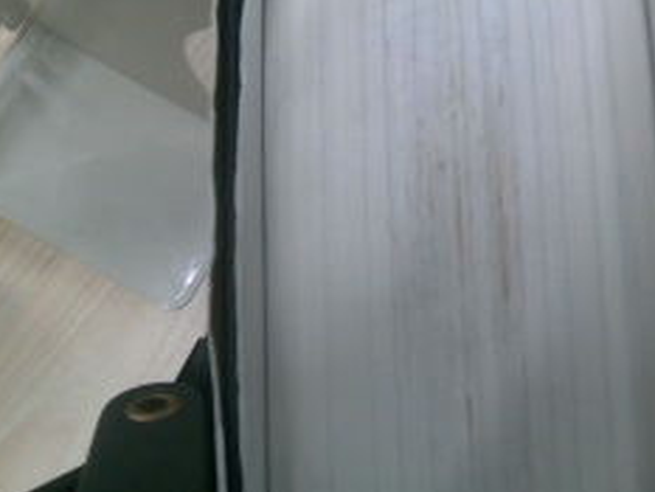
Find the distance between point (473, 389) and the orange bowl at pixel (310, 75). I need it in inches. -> Orange bowl not found
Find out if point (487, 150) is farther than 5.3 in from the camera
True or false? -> False
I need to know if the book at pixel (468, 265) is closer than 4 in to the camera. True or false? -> True
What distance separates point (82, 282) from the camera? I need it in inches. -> About 11.1 in
